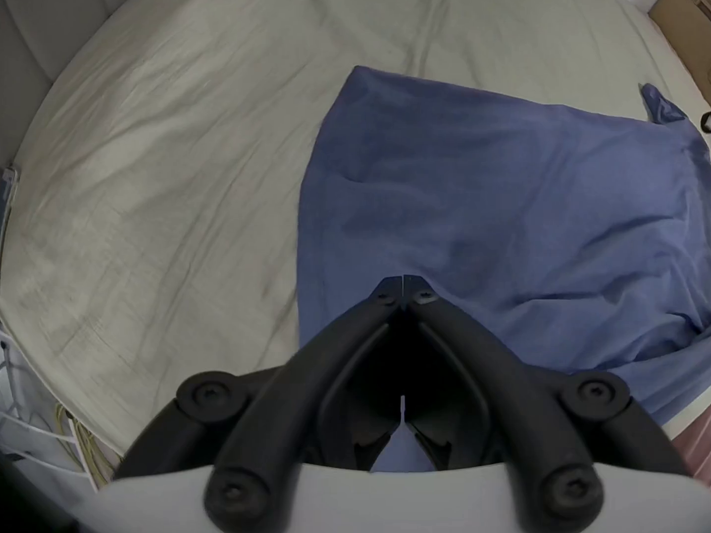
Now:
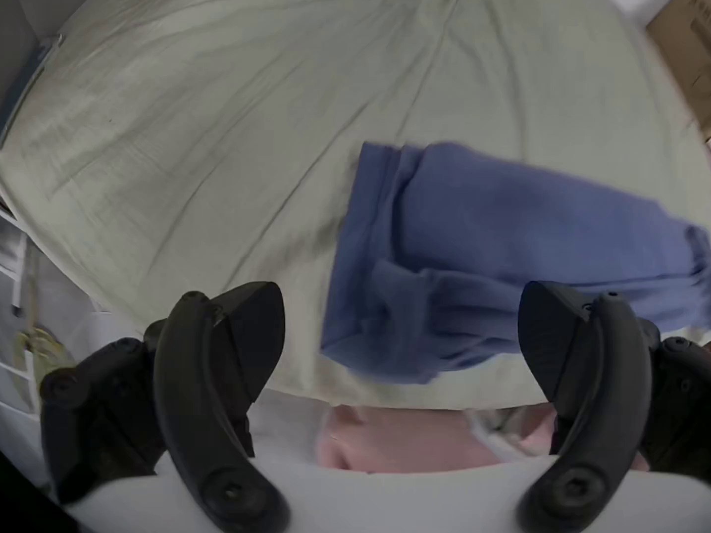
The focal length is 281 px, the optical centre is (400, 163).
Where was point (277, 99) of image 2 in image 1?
[203, 283]
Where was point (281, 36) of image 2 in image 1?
[199, 183]
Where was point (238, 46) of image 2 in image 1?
[157, 204]
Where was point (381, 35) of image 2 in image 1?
[317, 155]
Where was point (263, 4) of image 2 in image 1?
[179, 129]
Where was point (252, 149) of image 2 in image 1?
[193, 346]
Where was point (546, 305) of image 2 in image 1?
on the gripper
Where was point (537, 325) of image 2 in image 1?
on the gripper
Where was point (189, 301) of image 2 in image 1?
on the gripper
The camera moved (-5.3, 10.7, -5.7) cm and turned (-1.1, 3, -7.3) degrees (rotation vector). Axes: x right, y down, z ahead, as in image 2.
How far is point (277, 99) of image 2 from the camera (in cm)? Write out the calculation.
Match in image 1: (203, 283)
Lens distortion: too large to triangulate
Depth by eye ≈ 19.7 cm
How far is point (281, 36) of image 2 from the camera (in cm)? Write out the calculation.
Match in image 1: (199, 183)
Lens distortion: too large to triangulate
Depth by eye ≈ 22.6 cm
